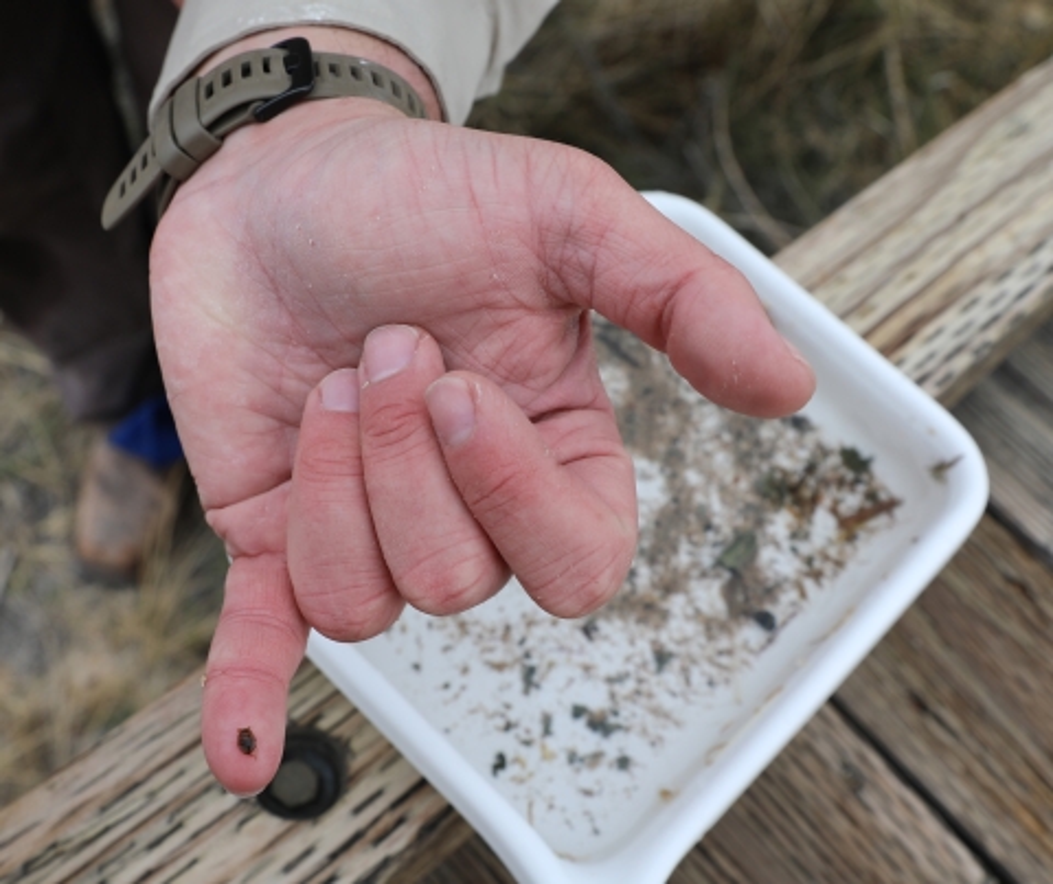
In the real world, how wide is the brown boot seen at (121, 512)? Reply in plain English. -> Close to 0.4 feet.
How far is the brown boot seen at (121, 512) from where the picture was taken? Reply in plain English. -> The brown boot seen at (121, 512) sits about 4.2 feet away.
